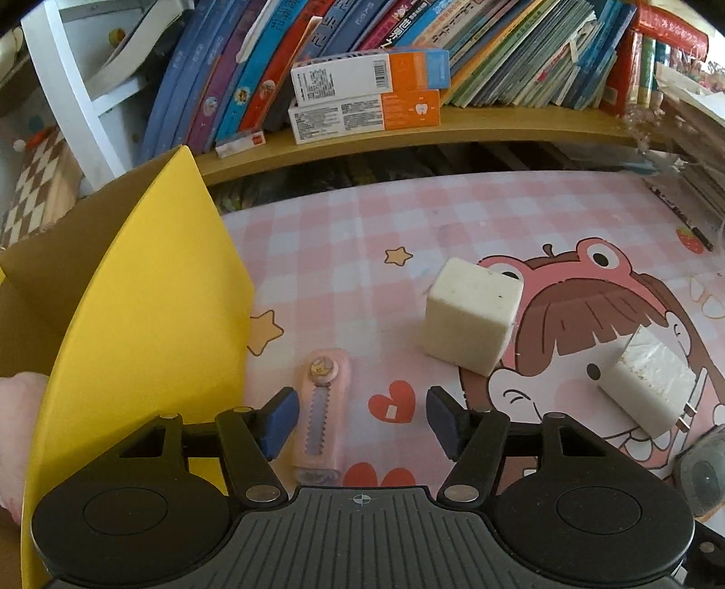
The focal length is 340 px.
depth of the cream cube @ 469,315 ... 140 millimetres
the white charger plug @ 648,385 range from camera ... 122 millimetres
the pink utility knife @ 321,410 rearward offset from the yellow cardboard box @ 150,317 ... 50 millimetres
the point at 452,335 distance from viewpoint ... 156 millimetres
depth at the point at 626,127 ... 275 millimetres
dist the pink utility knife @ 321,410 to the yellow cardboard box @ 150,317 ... 90 millimetres
